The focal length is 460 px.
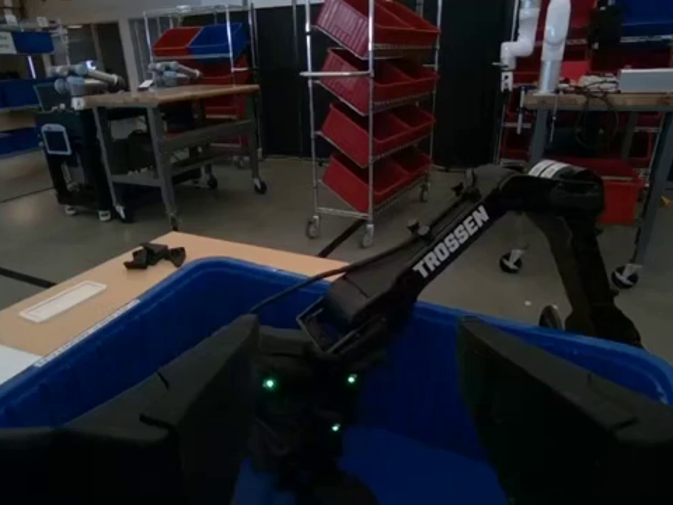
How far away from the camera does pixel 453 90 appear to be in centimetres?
404.3

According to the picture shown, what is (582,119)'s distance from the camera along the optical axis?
3169mm

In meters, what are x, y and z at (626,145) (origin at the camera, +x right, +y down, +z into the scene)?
(1.972, -0.731, 3.142)

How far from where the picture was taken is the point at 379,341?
438mm

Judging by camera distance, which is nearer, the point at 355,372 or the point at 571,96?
the point at 355,372

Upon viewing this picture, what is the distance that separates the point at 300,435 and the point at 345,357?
0.093 meters

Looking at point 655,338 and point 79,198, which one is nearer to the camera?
point 655,338

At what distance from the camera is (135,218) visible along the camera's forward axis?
3703 mm

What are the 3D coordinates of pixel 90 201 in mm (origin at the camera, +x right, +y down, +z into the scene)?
(-2048, -425, 3690)

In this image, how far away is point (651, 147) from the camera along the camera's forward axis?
10.715 feet

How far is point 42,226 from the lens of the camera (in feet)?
11.740

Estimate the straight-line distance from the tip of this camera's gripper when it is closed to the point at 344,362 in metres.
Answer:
0.330

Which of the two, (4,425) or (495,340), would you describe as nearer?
(495,340)

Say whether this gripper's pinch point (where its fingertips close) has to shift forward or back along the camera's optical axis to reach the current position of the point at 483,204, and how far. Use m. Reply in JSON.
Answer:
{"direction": "forward", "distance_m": 0.342}

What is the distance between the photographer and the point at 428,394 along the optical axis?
0.541 m

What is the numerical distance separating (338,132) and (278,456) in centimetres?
281.6

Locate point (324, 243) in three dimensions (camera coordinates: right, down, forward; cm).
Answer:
(-8.4, -6.1, 308.5)

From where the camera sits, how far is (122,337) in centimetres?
49.1

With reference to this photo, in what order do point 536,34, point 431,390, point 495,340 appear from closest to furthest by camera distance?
1. point 495,340
2. point 431,390
3. point 536,34

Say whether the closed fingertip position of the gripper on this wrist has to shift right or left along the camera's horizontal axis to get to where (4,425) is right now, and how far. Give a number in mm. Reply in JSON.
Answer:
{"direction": "left", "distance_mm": 290}

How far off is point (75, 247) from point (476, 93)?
3455mm

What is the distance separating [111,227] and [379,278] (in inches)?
140.17

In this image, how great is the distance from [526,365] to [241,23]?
17.614 feet

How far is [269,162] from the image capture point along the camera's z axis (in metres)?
5.119

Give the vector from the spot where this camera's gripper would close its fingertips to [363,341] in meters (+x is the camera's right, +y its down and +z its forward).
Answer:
(0.019, 0.064, 0.319)

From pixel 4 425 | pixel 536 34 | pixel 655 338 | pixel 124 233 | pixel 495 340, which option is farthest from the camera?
pixel 124 233

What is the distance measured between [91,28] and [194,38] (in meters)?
1.633
